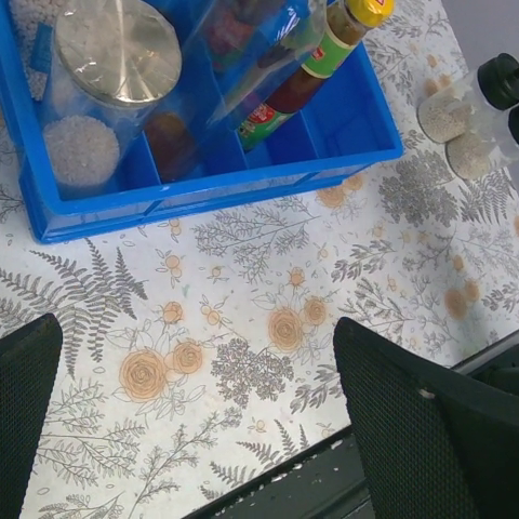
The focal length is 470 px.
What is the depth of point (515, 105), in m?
0.556
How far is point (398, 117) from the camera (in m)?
0.600
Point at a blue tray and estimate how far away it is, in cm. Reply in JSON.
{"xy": [338, 137], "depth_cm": 50.1}
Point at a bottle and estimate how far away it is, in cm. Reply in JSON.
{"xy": [491, 89], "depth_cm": 54.0}
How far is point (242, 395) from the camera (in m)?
0.406
